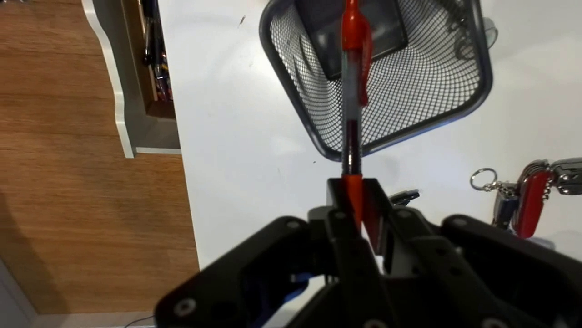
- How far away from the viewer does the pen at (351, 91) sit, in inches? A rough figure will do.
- ~6 inches
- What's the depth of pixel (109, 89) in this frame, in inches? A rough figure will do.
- ~43 inches
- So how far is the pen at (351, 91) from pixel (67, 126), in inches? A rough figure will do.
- ~51 inches
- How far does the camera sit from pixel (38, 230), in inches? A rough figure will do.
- ~57 inches
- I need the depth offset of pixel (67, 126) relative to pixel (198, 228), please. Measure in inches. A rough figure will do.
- ~30 inches
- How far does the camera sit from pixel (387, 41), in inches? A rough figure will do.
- ~11 inches
